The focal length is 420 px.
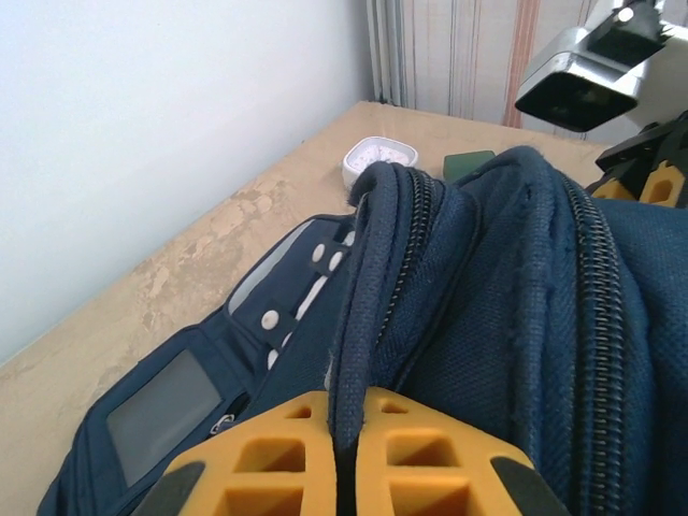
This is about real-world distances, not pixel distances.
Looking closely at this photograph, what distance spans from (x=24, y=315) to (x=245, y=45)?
466mm

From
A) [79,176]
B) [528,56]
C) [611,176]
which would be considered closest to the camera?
[611,176]

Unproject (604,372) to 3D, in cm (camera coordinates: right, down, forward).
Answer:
(4.7, 2.1, 7.3)

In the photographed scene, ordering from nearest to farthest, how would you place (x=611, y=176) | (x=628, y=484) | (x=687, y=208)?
(x=628, y=484) < (x=687, y=208) < (x=611, y=176)

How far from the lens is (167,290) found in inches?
19.54

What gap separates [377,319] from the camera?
80mm

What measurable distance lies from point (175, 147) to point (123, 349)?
287 mm

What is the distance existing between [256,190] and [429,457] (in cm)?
58.9

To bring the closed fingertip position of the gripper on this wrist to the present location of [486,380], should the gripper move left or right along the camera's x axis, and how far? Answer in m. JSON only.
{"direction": "right", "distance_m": 0.027}

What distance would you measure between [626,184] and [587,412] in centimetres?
16.8

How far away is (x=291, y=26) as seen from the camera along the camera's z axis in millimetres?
671

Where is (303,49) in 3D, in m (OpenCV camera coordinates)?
(-0.061, -0.349, 0.710)

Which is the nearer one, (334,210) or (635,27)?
(635,27)

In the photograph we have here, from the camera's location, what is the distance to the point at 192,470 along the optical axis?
0.061 m

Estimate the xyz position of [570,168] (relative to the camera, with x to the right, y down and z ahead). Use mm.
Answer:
(311, -117, 561)

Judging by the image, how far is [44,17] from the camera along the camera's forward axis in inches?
16.34

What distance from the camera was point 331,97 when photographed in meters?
0.808

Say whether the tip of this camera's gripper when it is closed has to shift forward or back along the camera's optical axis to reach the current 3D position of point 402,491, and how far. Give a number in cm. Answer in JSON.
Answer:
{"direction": "back", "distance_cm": 3.5}

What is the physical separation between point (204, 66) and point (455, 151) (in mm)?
379

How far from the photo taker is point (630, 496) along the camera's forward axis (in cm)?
6.8

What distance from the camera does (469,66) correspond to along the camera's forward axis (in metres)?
0.713

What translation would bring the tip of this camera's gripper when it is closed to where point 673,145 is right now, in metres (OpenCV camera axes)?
(0.139, -0.080, 0.080)

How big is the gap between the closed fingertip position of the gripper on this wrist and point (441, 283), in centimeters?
3.6

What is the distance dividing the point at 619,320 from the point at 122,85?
56.5 cm

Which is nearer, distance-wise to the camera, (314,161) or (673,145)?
(673,145)

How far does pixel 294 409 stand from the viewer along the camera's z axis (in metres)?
0.080

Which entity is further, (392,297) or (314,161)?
(314,161)
